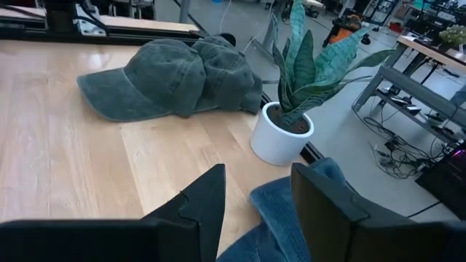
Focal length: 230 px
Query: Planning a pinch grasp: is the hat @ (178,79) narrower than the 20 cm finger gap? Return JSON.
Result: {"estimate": true}
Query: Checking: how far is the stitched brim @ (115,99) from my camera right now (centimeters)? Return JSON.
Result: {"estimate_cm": 38.7}
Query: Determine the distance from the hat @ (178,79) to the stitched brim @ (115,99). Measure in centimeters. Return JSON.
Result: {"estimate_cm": 11.0}
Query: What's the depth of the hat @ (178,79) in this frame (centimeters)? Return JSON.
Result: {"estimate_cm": 40.3}
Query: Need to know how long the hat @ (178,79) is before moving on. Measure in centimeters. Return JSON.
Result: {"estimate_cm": 30.2}
